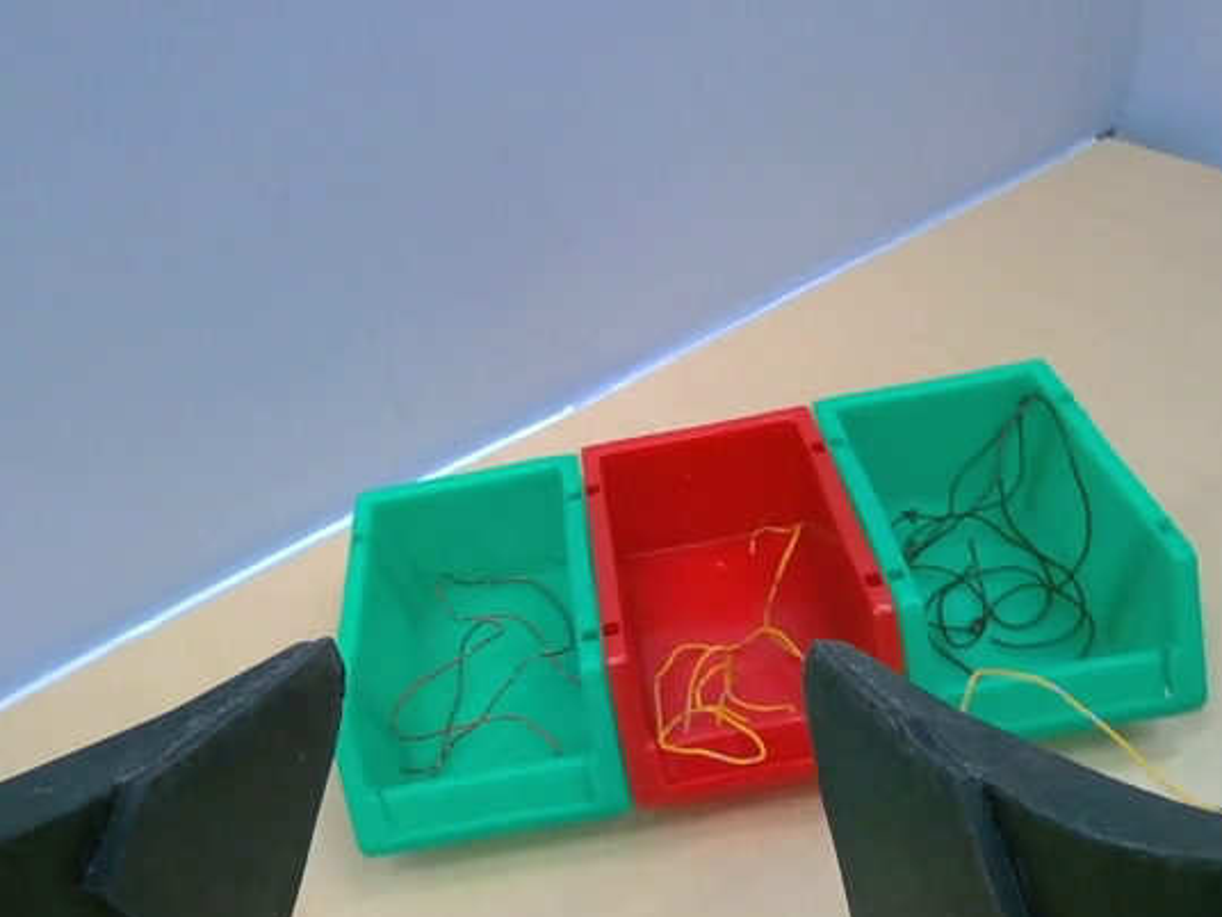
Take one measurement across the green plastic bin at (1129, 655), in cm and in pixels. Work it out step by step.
True size ≈ 12.0 cm
Opposite edges: (894, 594), (1154, 502)
Size in the image = √((1154 − 894)² + (594 − 502)²) = 276 px
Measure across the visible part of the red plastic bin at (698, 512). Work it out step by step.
True size ≈ 12.0 cm
Opposite edges: (604, 631), (884, 578)
Size in the image = √((884 − 604)² + (631 − 578)²) = 285 px
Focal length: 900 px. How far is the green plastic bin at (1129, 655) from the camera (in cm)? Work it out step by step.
Distance from the camera = focal length × true size ÷ size in the image = 900 × 12.0 ÷ 276 = 39.1 cm
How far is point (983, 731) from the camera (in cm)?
10.1
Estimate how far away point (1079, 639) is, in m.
0.42
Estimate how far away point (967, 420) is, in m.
0.46
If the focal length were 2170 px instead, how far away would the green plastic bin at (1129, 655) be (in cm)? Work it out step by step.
Distance from the camera = focal length × true size ÷ size in the image = 2170 × 12.0 ÷ 276 = 94.3 cm
